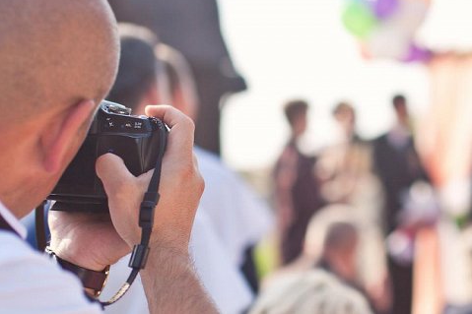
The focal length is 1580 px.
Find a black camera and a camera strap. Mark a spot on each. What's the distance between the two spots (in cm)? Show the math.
Black camera: at (105, 141), depth ~ 143.7 cm
Camera strap: at (144, 220), depth ~ 140.0 cm
Difference across the image ~ 7.9 cm
Depth difference = 143.7 - 140.0 = 3.7 cm
Straight-line distance = sqrt(difference across the image**2 + depth difference**2) = sqrt(7.9**2 + 3.7**2) = 8.7 cm
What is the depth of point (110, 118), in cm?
145.3
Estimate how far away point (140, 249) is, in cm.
140.1
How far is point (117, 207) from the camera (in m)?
1.420
